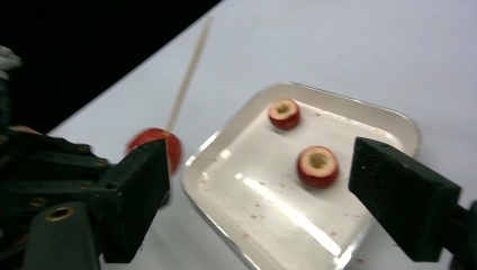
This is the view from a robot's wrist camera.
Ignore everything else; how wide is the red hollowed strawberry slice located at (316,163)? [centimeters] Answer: 2.7 cm
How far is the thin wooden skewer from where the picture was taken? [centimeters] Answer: 33.6 cm
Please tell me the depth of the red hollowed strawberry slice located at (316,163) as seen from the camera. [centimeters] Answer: 18.0 cm
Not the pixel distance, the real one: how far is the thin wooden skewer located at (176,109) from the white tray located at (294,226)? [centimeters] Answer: 22.9 cm
